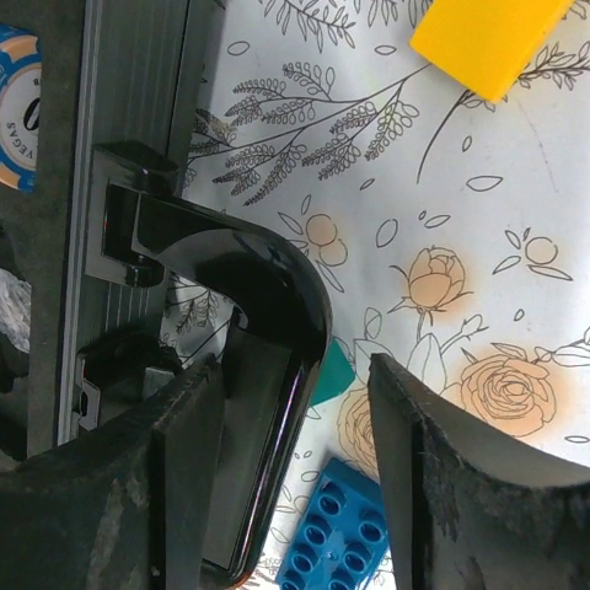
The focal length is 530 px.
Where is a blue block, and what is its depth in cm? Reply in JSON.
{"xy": [339, 541], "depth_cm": 18.8}
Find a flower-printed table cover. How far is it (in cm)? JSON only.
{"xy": [557, 239], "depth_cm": 13.7}
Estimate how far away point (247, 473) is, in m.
0.16
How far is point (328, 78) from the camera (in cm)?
15.2
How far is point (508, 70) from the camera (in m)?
0.12
